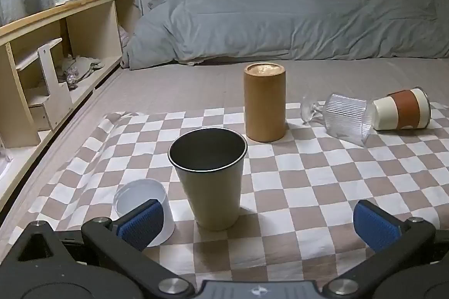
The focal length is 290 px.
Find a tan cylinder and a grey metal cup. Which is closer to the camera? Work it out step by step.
Tan cylinder: at (264, 78), depth ~ 43.0 cm
Grey metal cup: at (206, 159), depth ~ 32.6 cm
Compare the depths: 32.6 < 43.0
Answer: grey metal cup
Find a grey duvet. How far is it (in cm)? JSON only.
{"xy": [253, 14], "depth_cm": 106.0}
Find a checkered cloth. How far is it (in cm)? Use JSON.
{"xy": [302, 183], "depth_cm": 38.9}
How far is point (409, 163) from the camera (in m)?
0.413
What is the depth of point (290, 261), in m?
0.289
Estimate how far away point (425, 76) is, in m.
0.946
